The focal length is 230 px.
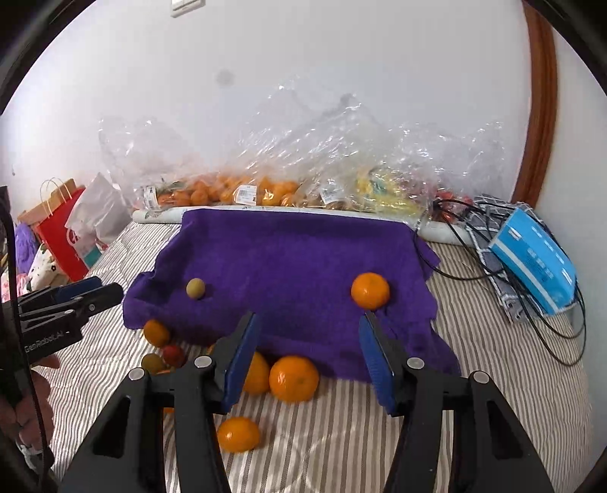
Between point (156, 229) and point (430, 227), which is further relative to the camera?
point (156, 229)

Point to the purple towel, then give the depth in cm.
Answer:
(296,258), 31.8 cm

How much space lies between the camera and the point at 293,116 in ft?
1.20

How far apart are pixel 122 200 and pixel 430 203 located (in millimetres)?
722

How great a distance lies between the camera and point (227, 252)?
0.33 m

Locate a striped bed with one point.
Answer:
(528, 392)

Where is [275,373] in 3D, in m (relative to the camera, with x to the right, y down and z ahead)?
(-0.027, 0.095, 0.174)

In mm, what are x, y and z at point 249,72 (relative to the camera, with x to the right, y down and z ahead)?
(-118, -369, 345)

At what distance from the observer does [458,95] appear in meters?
0.31

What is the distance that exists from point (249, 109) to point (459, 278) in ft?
1.57

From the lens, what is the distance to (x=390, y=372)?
7.2 cm

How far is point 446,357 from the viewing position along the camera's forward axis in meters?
0.18

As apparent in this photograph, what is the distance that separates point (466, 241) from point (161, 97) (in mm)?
703

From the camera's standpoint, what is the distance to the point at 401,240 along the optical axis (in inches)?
11.84

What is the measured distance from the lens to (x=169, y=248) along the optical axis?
297mm

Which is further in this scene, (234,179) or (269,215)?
(234,179)

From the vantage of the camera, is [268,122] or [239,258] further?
[268,122]

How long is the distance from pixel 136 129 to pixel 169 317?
318 mm

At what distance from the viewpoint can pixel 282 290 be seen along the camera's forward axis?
0.28m
